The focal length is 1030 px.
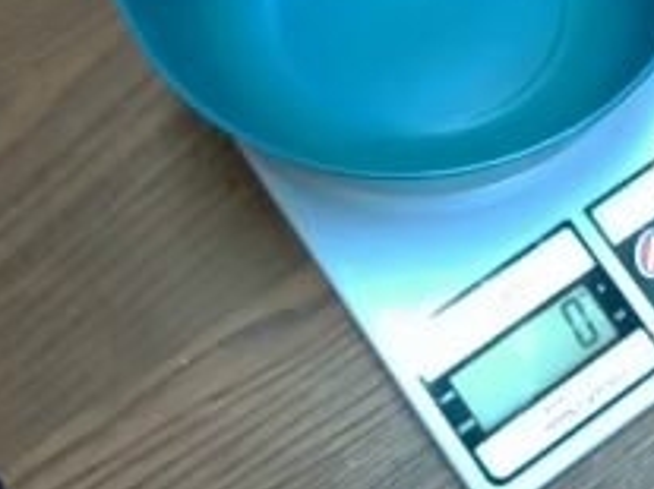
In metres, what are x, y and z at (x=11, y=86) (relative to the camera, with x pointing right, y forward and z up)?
(-0.111, 0.393, 0.058)

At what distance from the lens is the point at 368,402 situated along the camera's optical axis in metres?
0.34

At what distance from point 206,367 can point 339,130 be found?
0.293 ft

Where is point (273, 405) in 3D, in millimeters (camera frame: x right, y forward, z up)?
(-15, 345, -51)

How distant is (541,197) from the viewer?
0.33 meters

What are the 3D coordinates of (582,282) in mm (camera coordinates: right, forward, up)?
(81, 320, -12)

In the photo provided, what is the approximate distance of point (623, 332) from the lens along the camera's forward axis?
0.32 m

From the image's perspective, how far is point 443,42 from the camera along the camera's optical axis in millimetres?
337

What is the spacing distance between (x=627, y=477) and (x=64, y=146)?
224 millimetres

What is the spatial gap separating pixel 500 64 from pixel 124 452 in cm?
17.3

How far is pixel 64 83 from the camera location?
390 millimetres

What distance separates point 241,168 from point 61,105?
71 millimetres

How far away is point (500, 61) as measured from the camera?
0.33 metres

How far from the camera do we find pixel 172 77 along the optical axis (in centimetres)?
26.9

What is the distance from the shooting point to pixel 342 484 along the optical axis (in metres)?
0.33

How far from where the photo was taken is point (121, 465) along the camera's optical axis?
34.8 cm

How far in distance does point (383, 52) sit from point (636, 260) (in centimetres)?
10.7
